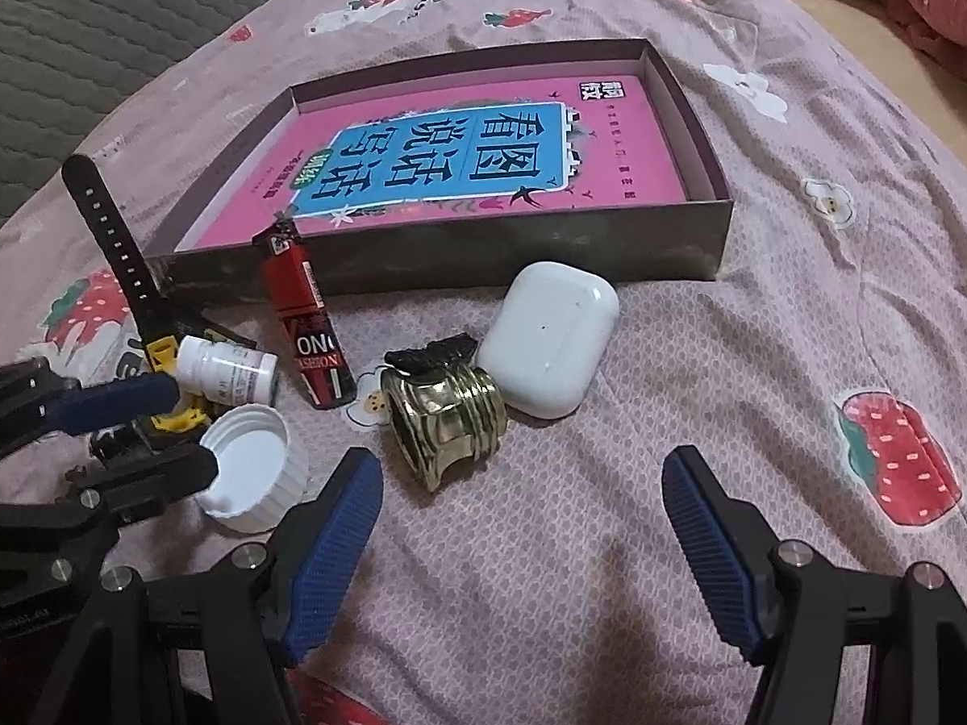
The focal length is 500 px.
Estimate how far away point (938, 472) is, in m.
0.138
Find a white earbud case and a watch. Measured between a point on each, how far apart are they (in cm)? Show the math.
White earbud case: pixel (552, 335), depth ≈ 18.1 cm
Watch: pixel (116, 238), depth ≈ 16.1 cm
Difference across the image ≈ 19.5 cm
Depth difference = 18.1 − 16.1 = 2.0 cm
Total distance = √(difference across the image² + depth difference²) = √(19.5² + 2.0²) = 19.6 cm
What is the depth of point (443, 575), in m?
0.141
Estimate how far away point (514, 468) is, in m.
0.167
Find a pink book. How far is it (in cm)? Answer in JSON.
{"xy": [451, 157], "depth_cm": 28.2}
